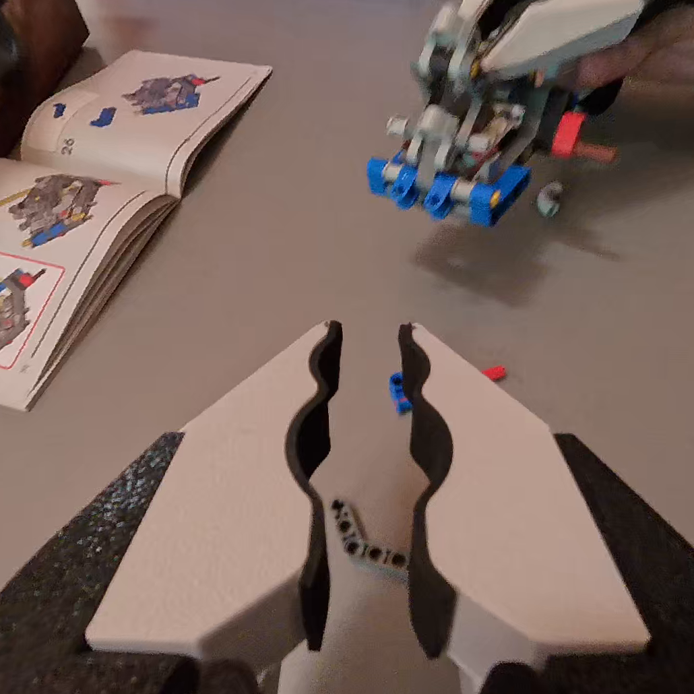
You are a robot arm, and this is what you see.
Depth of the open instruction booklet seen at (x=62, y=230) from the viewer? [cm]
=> ~27.2 centimetres
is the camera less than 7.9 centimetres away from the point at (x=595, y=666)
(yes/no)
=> yes
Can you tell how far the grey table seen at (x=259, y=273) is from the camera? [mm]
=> ~271 millimetres
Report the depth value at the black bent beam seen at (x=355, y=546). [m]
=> ~0.185 metres
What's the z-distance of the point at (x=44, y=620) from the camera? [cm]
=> ~6.5 centimetres
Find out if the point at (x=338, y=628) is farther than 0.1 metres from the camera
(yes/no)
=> yes
